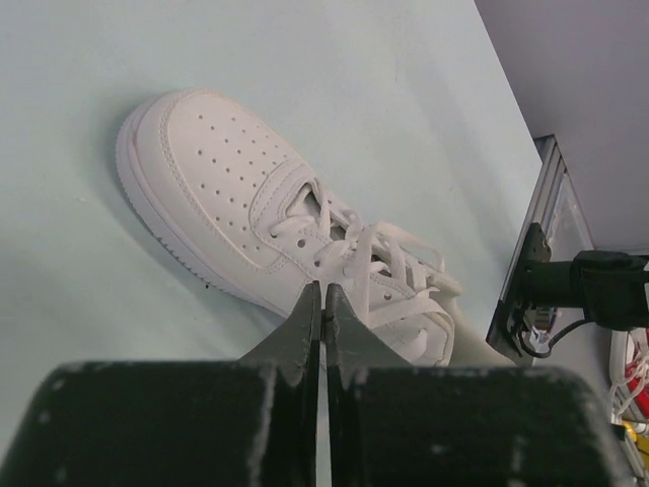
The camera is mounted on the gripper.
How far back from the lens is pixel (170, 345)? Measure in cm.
22.7
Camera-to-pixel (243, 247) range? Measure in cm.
20.3
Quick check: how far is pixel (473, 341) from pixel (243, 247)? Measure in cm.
17.4
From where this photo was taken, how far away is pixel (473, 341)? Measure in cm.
27.5
